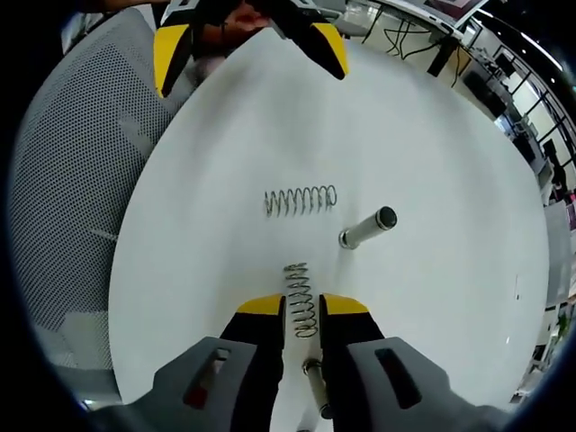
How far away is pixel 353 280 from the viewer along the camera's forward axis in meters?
0.129

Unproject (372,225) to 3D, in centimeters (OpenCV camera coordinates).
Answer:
(3.9, 0.6, 9.3)

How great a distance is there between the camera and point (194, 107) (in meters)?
0.170

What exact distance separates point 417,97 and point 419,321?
1.034 feet

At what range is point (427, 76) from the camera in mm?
273

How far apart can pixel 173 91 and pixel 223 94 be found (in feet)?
0.227

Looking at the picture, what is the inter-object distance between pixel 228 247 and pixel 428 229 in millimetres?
175

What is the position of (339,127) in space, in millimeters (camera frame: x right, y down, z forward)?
(43, -86, 174)

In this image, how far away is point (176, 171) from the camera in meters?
0.143

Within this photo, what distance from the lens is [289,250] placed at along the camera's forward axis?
132 mm

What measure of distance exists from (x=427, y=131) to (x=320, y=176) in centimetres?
17.8

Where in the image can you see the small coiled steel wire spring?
(301, 301)

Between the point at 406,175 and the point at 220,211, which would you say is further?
the point at 406,175

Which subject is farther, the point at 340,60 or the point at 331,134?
the point at 331,134

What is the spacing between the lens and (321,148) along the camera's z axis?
162 millimetres

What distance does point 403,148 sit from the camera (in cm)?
17.6

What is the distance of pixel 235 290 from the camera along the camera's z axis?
0.119 meters
